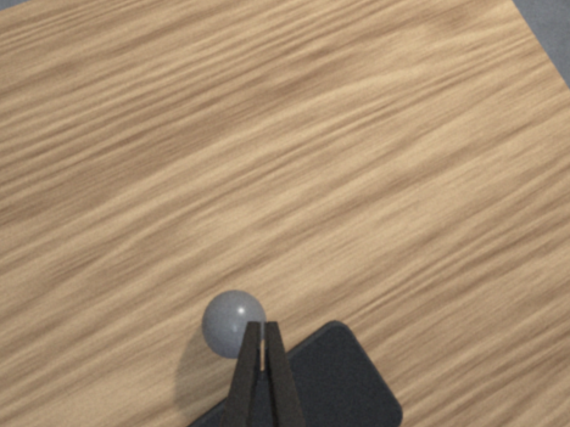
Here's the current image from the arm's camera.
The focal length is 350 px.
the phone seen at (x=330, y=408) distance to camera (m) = 0.21
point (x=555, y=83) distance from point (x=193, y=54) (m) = 0.27
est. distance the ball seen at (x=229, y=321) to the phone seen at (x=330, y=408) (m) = 0.08
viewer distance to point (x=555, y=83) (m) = 0.27
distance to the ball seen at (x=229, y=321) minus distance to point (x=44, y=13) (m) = -0.04
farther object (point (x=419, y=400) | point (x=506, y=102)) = point (x=506, y=102)
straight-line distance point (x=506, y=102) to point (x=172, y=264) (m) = 0.26
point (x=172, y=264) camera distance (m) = 0.21
